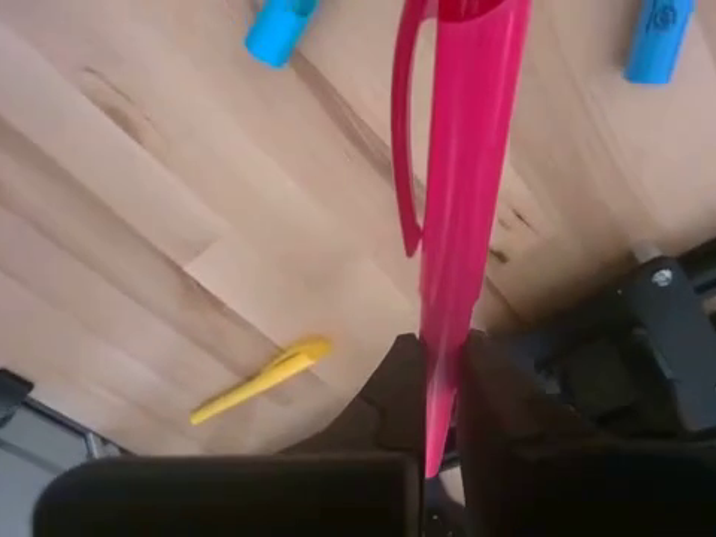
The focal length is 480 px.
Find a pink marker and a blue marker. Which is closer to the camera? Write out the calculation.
Pink marker: pixel (482, 24), depth ≈ 6.2 cm
Blue marker: pixel (645, 69), depth ≈ 19.6 cm
Depths: 6.2 < 19.6
Closer to the camera: pink marker
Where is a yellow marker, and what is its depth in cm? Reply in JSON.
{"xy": [299, 357], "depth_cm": 31.8}
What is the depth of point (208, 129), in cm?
23.1
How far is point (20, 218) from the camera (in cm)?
26.5
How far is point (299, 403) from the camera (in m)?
0.357
